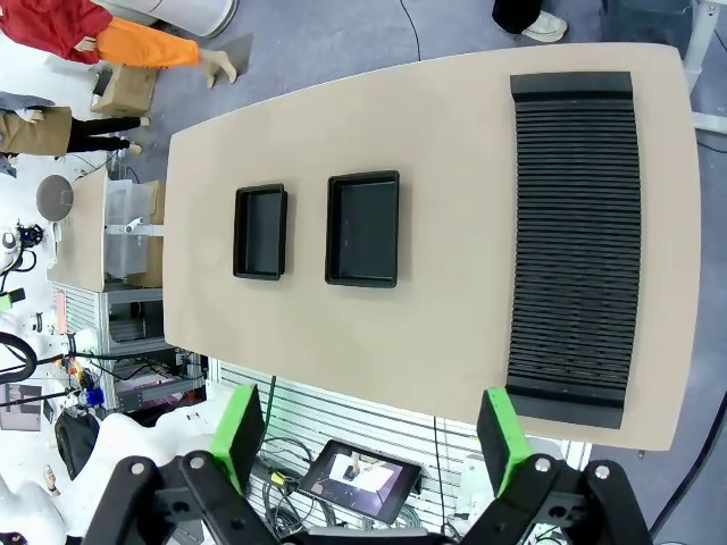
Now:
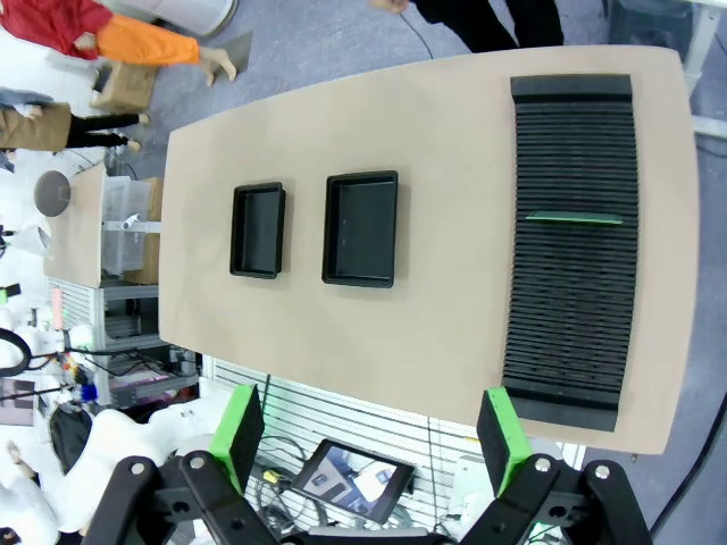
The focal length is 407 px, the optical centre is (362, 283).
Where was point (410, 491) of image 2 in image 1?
[418, 490]
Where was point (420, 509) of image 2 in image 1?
[428, 508]
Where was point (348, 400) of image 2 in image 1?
[352, 400]
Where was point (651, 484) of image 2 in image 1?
[658, 480]
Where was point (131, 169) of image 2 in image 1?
[133, 173]
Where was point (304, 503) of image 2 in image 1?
[312, 504]
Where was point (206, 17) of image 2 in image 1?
[205, 19]
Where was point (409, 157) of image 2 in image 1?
[411, 156]
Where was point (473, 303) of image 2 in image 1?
[476, 302]
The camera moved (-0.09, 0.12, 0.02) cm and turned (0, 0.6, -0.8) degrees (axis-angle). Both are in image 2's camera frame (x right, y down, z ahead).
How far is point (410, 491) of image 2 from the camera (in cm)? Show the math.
Same point in image 1: (418, 490)
Lens distortion: too large to triangulate
Estimated depth ≈ 81.9 cm
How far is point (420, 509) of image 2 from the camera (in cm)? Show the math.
Same point in image 1: (428, 508)
Lens distortion: too large to triangulate
Estimated depth ≈ 80.9 cm
